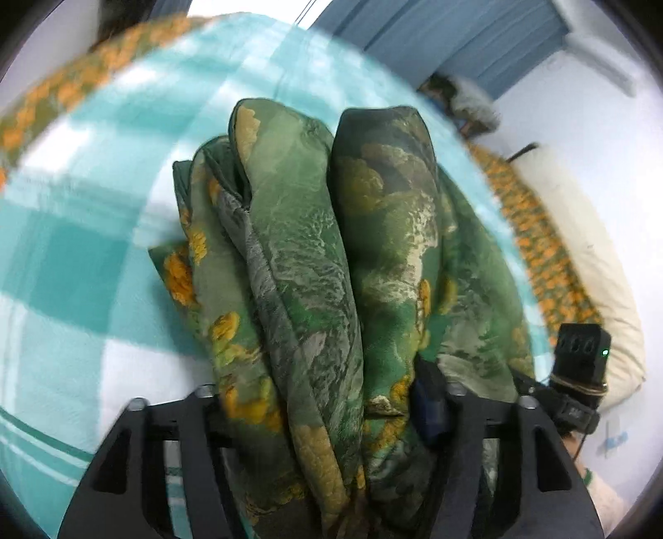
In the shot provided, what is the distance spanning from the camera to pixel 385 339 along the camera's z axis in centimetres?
8.8

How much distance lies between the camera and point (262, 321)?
81mm

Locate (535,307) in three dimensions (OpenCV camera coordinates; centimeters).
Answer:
(67.3, 11.2, 64.2)

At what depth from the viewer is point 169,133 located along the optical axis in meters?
0.155

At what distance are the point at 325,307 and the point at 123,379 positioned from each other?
0.122 m

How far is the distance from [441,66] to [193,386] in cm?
241.9

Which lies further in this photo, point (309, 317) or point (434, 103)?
point (434, 103)

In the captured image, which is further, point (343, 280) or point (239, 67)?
point (239, 67)

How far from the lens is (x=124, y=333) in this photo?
0.349ft

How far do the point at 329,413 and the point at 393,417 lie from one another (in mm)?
28

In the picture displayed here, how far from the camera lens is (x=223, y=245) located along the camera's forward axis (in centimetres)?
9.4

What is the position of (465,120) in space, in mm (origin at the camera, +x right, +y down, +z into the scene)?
(1122, -1280, 1642)

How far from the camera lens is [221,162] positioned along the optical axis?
3.73 inches

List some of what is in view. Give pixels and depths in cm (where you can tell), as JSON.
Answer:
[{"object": "cream pillow", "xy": [592, 257]}, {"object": "orange-patterned cover", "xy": [546, 257], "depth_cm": 77.4}]

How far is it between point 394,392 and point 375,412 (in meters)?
0.010

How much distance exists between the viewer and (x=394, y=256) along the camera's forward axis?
9.2cm

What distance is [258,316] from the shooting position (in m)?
0.084

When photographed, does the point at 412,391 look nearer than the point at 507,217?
Yes
